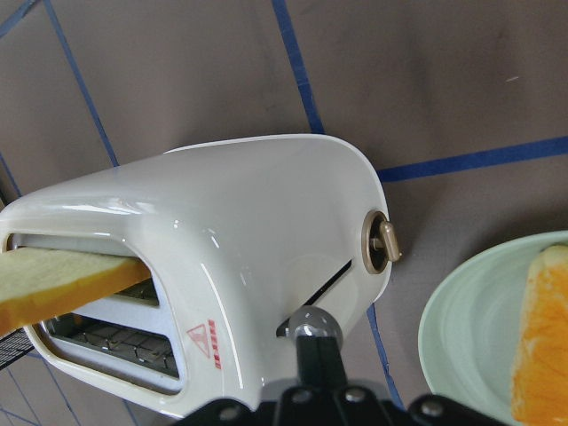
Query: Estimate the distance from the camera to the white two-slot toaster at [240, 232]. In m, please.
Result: approx. 0.17 metres
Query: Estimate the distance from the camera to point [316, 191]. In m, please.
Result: approx. 0.22 metres
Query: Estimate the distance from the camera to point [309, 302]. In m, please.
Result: approx. 0.19 metres
